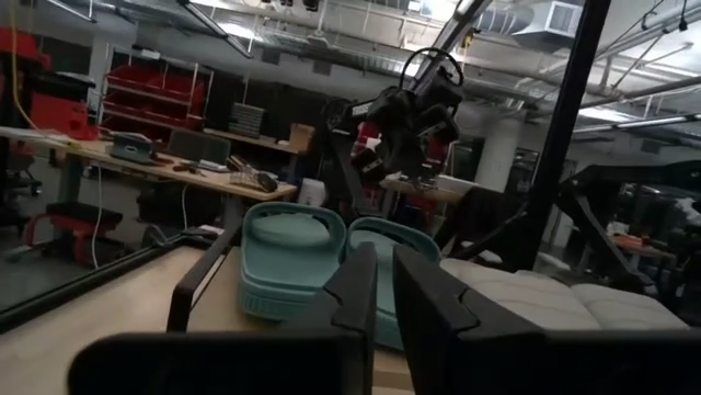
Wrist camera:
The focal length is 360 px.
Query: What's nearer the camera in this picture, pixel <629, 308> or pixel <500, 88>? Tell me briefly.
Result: Pretty sure it's pixel <629, 308>.
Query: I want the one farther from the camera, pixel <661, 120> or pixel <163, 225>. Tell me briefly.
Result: Pixel <661, 120> is further away.
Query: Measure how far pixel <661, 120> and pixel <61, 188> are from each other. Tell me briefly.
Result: It's about 645 centimetres.
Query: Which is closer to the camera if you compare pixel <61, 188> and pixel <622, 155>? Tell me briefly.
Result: Pretty sure it's pixel <61, 188>.
